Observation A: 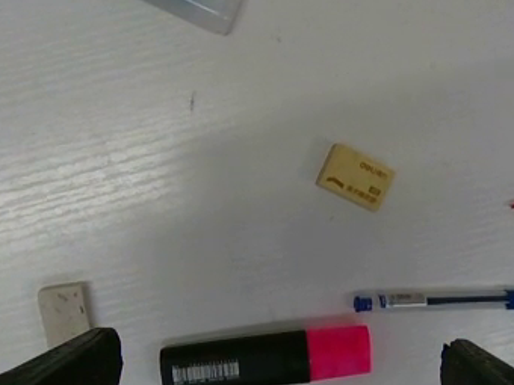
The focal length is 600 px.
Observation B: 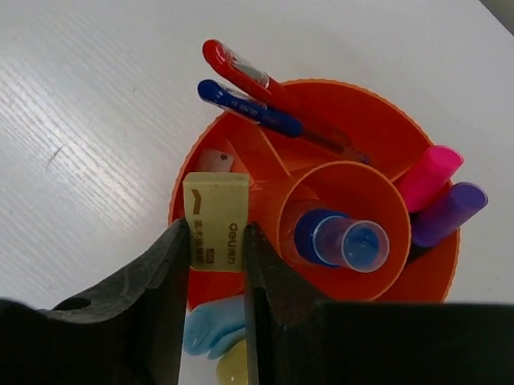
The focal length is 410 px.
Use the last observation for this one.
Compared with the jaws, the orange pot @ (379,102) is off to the right.
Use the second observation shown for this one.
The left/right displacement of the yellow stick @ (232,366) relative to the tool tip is 0.2 inches to the right.
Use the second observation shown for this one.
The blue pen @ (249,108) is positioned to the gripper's right.
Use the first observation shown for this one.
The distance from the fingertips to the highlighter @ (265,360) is 5.8 inches.
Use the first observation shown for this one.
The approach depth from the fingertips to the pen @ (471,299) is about 4.4 inches.
